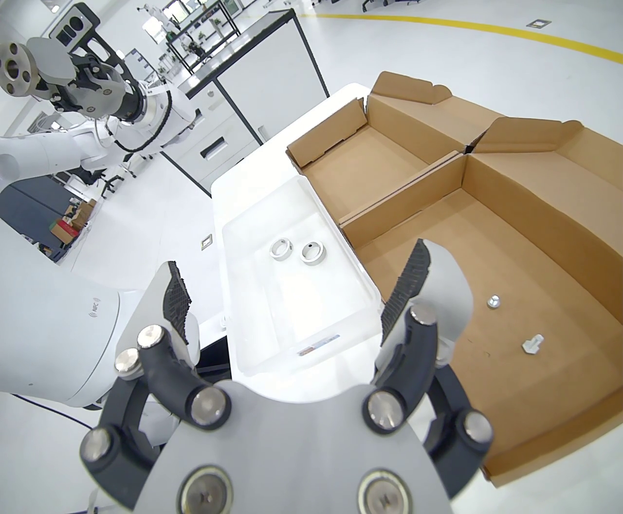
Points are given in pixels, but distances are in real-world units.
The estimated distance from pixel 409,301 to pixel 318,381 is 30.1 centimetres.
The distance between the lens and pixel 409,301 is 8.0 centimetres.
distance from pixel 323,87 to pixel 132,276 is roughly 237.8 centimetres
